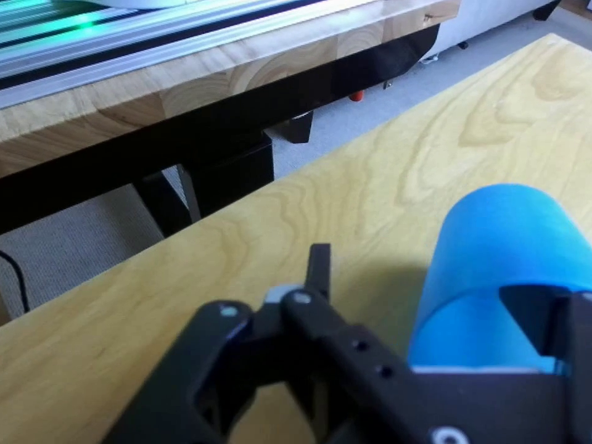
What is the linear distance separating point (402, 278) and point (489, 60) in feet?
6.130

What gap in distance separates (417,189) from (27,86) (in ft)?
1.029

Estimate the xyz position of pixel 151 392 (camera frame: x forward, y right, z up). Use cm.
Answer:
(9.0, -2.8, -3.3)

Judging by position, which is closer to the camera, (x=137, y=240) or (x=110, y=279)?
(x=110, y=279)

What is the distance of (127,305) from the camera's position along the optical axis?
21.8cm

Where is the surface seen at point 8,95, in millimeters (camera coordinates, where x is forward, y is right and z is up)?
(365, -219, 97)

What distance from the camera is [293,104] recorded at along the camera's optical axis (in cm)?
48.0

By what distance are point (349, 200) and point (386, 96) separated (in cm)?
146.5

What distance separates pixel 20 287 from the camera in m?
1.118

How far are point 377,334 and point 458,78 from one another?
1.736 metres

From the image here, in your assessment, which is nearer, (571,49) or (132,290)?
(132,290)

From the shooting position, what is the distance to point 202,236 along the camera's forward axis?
0.798 feet

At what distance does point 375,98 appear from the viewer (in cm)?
161.5

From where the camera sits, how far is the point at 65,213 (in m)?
1.268

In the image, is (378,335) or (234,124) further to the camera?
(234,124)

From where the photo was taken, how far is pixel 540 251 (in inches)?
5.79

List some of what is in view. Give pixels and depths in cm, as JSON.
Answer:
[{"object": "blue cup", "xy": [504, 240], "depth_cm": 15.7}]

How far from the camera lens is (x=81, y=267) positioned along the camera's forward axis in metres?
1.158
